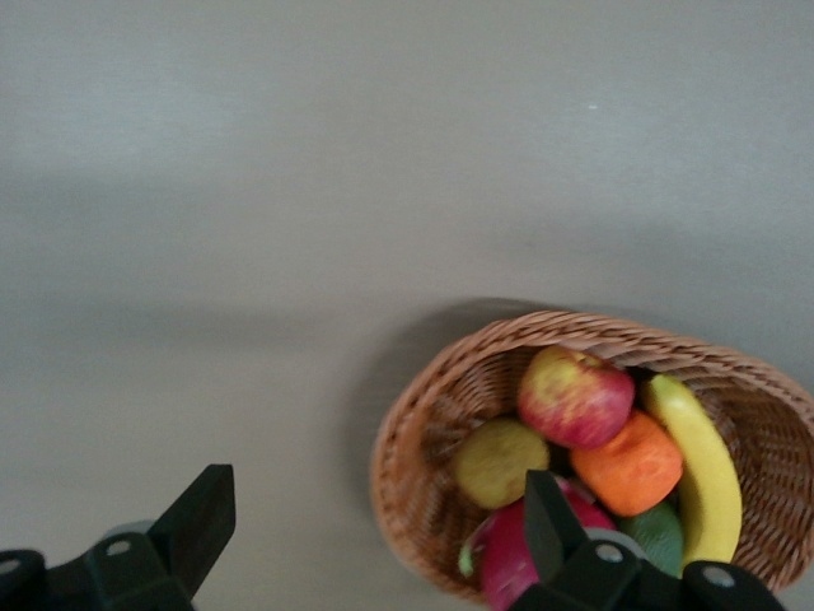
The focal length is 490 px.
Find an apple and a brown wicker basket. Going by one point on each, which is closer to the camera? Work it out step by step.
Apple: at (575, 397), depth ≈ 31.7 cm
Brown wicker basket: at (761, 413), depth ≈ 36.3 cm
Comparison: 31.7 < 36.3
Closer to the camera: apple
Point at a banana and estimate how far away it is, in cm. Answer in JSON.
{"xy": [710, 503], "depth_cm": 35.2}
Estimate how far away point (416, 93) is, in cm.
33.4
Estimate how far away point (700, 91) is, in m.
0.340
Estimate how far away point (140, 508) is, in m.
0.413
